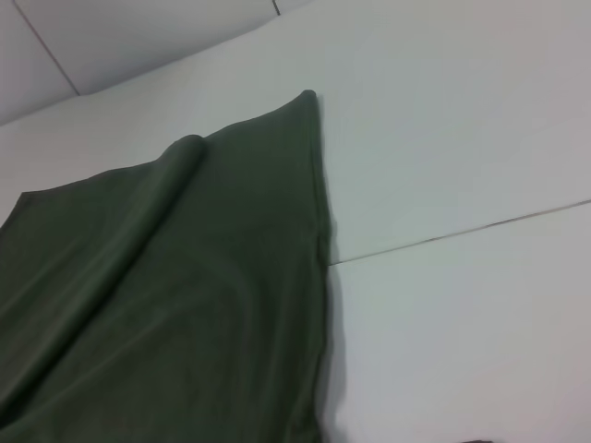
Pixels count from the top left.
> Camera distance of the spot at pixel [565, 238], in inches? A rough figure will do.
I'd say 13 in.
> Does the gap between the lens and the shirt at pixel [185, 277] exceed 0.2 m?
Yes.
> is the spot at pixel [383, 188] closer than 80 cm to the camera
Yes.
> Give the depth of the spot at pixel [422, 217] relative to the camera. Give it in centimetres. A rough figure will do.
Depth: 40 cm.
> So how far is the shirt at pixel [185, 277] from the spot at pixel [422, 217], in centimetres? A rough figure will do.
Approximately 20 cm.
